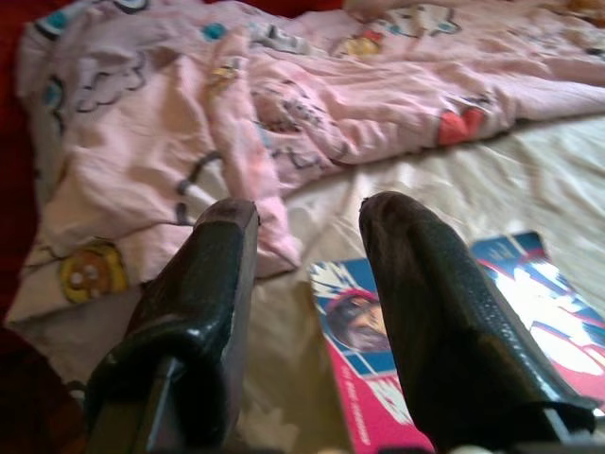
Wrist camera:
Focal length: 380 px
Query: For my depth test, please say which of the point at (x=275, y=382) and the point at (x=436, y=40) is the farther object.
1) the point at (x=436, y=40)
2) the point at (x=275, y=382)
Result: 1)
Query: how far the point at (x=484, y=255) from the point at (x=275, y=382)
1) 206 mm
2) 356 mm
Result: 1)
Query: Tell me whether the point at (x=494, y=176) is closer to the camera than the point at (x=484, y=255).
1) No
2) Yes
Result: 1)
Query: which is deeper the point at (x=115, y=356) or the point at (x=352, y=235)
1) the point at (x=115, y=356)
2) the point at (x=352, y=235)
Result: 2)
